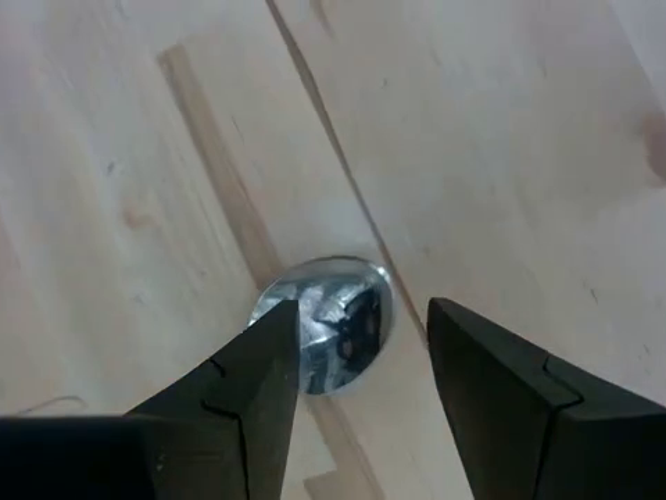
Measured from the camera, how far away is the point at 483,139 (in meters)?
0.148

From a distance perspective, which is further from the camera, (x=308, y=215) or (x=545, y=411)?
(x=308, y=215)

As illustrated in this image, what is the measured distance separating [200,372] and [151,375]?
0.124 metres

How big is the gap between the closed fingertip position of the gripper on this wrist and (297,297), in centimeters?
4.6

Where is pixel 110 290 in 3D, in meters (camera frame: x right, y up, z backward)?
(-0.088, -0.016, -0.178)

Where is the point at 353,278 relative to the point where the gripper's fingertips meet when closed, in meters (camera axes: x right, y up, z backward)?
(-0.003, 0.009, -0.041)

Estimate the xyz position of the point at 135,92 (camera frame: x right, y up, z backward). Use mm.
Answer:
(-75, 59, -169)

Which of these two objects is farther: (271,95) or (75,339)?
(75,339)

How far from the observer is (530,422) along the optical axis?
67 millimetres

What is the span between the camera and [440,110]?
0.149 meters

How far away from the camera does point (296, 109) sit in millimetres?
158

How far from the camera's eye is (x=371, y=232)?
15.7 centimetres

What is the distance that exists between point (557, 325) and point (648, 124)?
69 millimetres

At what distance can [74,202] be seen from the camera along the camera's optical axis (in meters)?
0.177

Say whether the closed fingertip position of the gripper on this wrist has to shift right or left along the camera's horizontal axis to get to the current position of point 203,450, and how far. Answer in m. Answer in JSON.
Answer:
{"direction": "left", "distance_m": 0.024}

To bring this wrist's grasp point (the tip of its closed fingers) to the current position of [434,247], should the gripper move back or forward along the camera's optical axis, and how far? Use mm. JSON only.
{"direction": "forward", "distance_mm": 45}

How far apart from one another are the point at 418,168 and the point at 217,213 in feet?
0.244

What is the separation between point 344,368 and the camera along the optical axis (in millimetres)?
148

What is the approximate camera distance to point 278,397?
3.11 inches

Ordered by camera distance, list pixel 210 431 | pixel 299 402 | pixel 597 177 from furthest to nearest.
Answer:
pixel 299 402
pixel 597 177
pixel 210 431

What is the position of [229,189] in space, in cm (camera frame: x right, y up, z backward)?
(-3.8, 2.2, -16.5)

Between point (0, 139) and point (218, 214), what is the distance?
0.321 ft

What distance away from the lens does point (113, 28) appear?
16.7 cm

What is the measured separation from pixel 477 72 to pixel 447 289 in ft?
0.236

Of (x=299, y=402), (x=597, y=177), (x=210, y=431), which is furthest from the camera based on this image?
(x=299, y=402)

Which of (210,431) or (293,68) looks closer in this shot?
(210,431)
